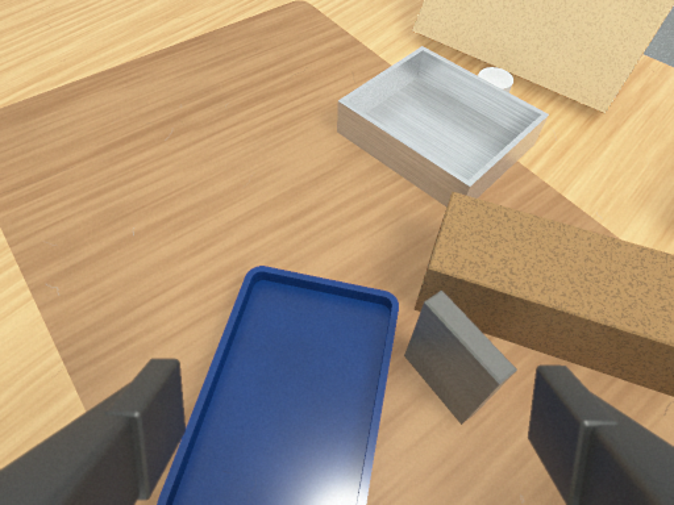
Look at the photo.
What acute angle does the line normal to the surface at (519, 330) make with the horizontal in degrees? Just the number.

0

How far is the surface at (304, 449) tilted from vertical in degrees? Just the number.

90

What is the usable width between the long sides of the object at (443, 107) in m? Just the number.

0.072

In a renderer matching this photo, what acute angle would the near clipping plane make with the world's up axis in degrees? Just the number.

56

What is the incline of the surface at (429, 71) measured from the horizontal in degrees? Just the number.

90

